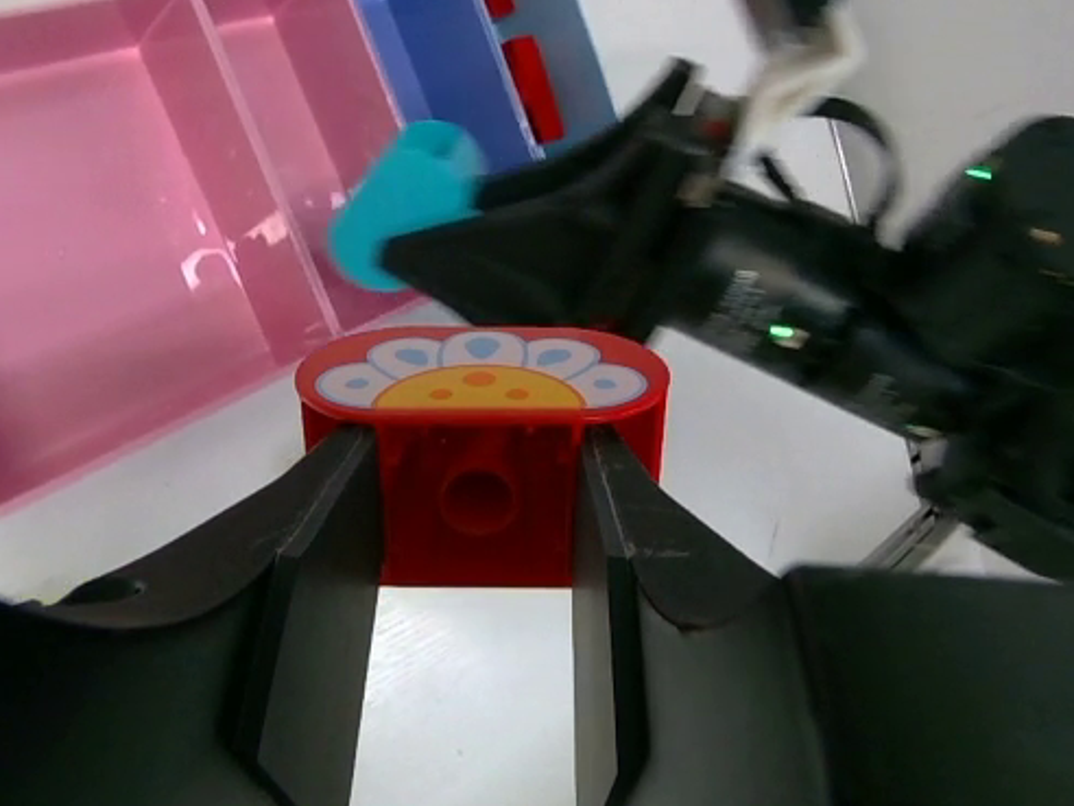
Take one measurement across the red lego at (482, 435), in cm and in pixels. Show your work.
True span ≈ 4.7 cm
Edges: (482, 328), (482, 584)
Span in pixels = 584 − 328 = 256 px
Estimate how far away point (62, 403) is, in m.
0.37
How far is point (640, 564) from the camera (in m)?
0.08
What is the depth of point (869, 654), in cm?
3.4
